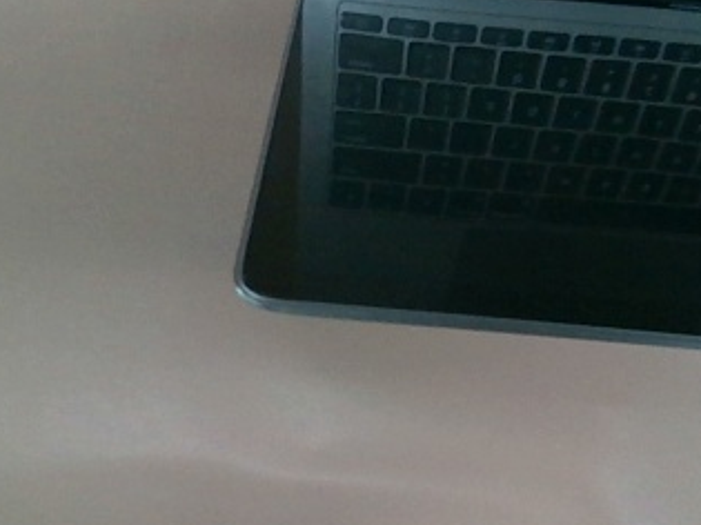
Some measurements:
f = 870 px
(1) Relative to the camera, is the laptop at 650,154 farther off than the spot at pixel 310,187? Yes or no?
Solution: Yes
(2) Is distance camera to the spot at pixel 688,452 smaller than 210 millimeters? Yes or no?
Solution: No
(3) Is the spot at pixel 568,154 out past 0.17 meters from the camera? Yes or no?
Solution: Yes
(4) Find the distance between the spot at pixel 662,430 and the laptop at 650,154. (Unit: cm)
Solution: 27.8 centimeters
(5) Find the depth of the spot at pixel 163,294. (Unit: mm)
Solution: 431 millimeters
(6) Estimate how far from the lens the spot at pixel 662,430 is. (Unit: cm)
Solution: 47.3 centimeters
